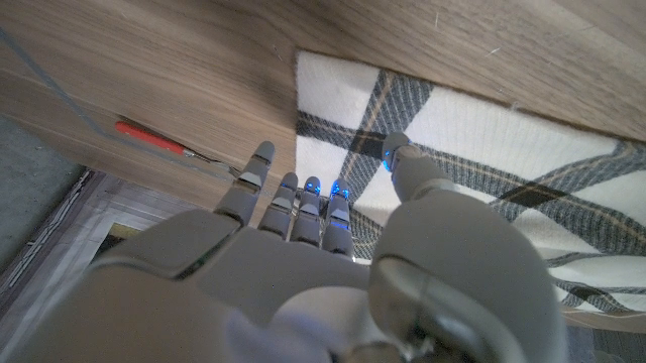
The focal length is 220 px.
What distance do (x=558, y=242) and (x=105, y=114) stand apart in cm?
58.6

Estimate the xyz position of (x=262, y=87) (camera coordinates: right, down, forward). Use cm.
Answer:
(-5.8, -8.5, 20.2)

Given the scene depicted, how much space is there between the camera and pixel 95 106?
0.306 meters

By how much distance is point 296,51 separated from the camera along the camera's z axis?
0.165m

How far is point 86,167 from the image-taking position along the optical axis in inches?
23.25

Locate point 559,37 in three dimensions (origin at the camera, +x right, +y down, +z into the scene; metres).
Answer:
(0.124, -0.075, 0.120)

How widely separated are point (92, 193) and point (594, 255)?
98.6 centimetres

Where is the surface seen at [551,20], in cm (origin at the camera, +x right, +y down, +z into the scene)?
(11.5, -8.0, 11.5)

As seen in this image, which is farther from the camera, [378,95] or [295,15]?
[378,95]

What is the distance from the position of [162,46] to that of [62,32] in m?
0.108

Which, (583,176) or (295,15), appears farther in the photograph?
(583,176)

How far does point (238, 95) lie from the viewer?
218 millimetres

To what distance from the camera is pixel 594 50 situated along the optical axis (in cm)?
12.1

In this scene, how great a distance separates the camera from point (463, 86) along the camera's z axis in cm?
15.4

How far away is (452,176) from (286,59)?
0.625ft

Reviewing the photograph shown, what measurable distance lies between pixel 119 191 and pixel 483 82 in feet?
2.584

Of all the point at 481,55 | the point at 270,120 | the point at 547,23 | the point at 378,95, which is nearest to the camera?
the point at 547,23

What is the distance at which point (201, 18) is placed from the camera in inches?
6.38

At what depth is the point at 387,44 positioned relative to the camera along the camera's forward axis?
14.5 centimetres

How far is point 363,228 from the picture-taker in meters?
0.332

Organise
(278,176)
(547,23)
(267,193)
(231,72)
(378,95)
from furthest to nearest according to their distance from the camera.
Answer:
1. (267,193)
2. (278,176)
3. (231,72)
4. (378,95)
5. (547,23)

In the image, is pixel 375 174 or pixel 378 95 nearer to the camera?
pixel 378 95

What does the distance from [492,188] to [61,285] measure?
83.5 cm
